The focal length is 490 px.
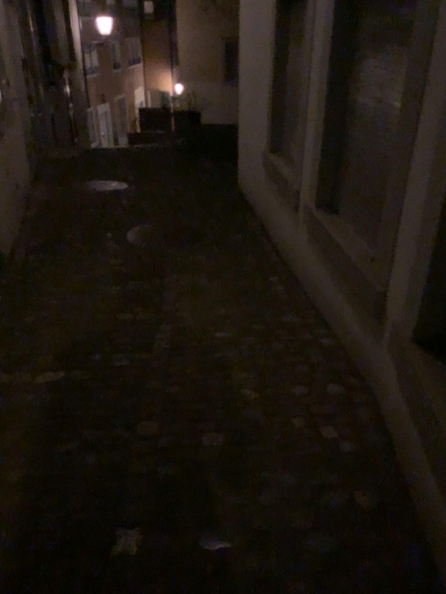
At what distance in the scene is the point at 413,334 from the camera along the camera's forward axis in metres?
1.68

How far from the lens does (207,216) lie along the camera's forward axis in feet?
16.3

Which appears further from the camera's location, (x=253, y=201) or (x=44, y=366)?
(x=253, y=201)

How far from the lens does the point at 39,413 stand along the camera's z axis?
2.09 metres

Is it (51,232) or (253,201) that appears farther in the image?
(253,201)

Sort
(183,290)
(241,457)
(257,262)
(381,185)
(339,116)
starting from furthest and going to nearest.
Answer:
(257,262), (183,290), (339,116), (381,185), (241,457)

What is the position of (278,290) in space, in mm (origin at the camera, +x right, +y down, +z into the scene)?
(379, -3, 3268)

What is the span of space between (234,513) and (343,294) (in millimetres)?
1327

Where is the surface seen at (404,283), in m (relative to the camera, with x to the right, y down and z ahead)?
(0.67, -0.03, 1.79)

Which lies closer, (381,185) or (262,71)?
(381,185)

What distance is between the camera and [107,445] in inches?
75.0

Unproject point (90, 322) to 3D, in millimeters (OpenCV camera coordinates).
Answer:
(-768, 187, 2854)

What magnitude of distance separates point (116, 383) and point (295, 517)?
1075 millimetres

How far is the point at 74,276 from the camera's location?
350 cm

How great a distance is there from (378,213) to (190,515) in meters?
1.49

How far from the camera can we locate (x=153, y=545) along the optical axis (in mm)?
1502

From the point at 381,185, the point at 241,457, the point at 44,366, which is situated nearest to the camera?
the point at 241,457

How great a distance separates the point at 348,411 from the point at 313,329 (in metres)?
0.74

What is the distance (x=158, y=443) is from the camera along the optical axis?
1.92 m

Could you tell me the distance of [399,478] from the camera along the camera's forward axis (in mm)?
1711

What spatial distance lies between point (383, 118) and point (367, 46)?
0.40 meters

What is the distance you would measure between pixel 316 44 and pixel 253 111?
162 centimetres

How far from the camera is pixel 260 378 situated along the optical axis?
2.32 m
